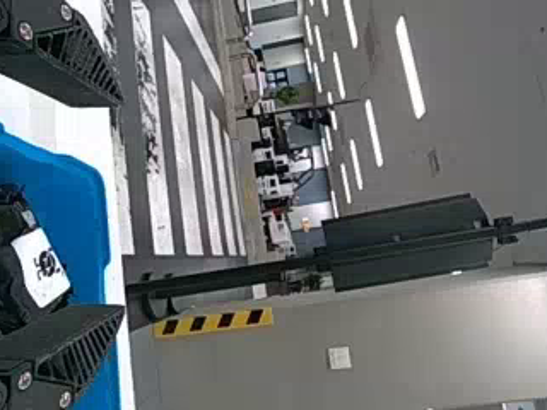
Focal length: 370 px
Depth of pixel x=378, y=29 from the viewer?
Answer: About 5.53 m
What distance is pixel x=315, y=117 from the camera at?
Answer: About 7.36 m
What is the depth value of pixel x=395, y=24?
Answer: About 4.86 m
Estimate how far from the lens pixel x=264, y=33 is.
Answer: About 7.47 m
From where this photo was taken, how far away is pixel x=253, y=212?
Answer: About 7.57 m
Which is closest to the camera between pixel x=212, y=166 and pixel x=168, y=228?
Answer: Pixel x=168, y=228
